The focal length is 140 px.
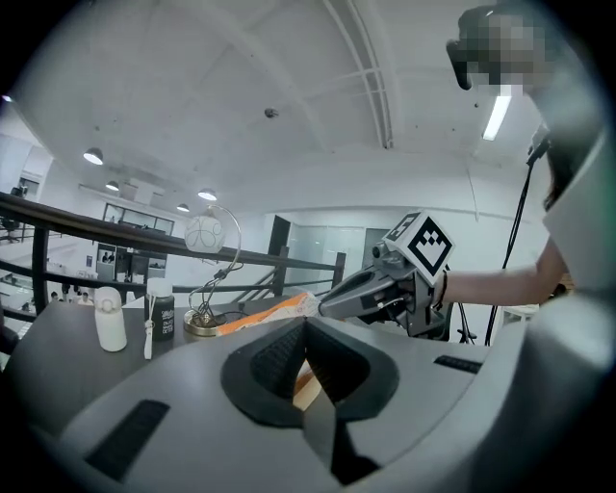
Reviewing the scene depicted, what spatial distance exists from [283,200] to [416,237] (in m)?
3.432

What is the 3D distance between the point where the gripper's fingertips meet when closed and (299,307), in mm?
77

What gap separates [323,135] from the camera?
8.241 ft

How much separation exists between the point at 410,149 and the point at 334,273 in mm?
2734

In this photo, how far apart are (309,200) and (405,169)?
6.402 feet

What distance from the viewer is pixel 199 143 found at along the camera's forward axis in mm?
2609

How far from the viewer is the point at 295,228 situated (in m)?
5.307

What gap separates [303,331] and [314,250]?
15.610ft

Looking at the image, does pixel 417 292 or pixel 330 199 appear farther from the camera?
pixel 330 199

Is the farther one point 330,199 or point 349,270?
point 349,270

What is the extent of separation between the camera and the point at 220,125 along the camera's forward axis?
7.352 ft

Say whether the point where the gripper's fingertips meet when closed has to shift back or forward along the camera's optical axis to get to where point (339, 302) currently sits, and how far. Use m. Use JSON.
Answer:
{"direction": "forward", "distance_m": 0.060}

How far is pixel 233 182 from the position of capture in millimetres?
4195

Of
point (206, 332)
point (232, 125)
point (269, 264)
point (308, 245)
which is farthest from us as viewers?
point (308, 245)

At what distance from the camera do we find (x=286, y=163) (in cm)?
344.7

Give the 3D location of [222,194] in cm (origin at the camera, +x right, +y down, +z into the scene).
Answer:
(-298.0, -190.2, 466.1)

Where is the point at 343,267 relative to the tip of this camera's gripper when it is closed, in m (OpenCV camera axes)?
(0.654, 0.310, 2.402)

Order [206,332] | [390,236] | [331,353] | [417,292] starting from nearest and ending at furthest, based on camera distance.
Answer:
1. [331,353]
2. [417,292]
3. [390,236]
4. [206,332]

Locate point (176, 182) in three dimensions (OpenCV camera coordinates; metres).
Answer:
(-4.602, -2.299, 3.926)

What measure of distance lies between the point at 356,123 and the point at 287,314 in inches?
125.72

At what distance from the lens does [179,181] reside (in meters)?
3.937

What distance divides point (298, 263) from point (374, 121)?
8.442 feet

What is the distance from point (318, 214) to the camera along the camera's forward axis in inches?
182.21

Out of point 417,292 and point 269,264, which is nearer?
point 417,292

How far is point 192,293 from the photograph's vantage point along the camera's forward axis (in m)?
0.405

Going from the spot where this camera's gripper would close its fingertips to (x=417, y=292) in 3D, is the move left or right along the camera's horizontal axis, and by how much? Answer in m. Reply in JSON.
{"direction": "right", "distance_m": 0.113}

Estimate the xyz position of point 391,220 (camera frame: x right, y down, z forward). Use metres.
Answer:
(2.364, -0.714, 3.654)
